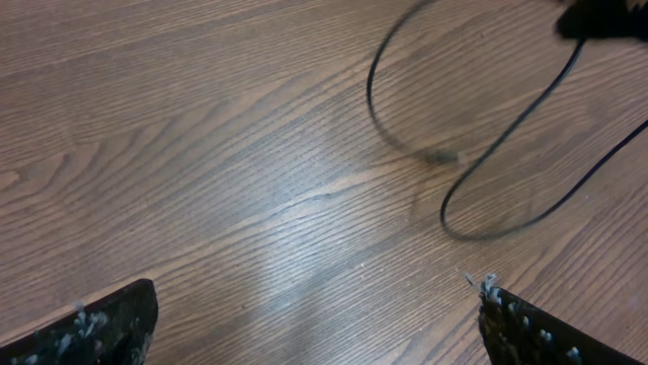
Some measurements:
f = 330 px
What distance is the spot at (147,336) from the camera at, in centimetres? 9.0 centimeters.
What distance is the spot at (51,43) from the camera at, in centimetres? 31.0 centimeters.
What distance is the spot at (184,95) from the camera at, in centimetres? 32.1 centimeters.
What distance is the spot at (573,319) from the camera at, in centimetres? 33.9 centimeters.
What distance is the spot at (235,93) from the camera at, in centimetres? 33.2 centimeters.
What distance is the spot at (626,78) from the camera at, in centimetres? 44.6 centimeters.
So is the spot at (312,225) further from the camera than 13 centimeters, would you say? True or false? True.
